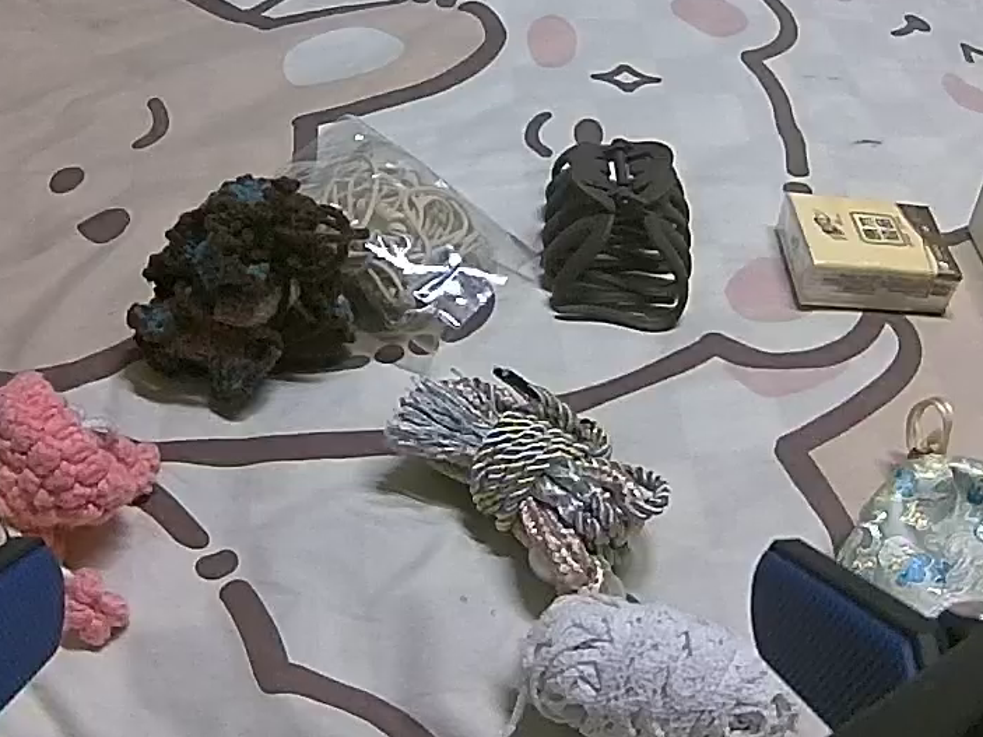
Question: Is the dark brown scrunchie too wide to fit in a gripper that opens to 5 centimetres?
Answer: yes

Question: Up or down in the image: which way must the pink crochet toy move to reach the yellow box near 866,253?
Answer: up

Question: Relative to the pink crochet toy, tell me if the grey yarn ball is right or left in the image.
Answer: right

Question: To end up at the pink crochet toy, should the dark brown scrunchie be nudged left or right?
Answer: left

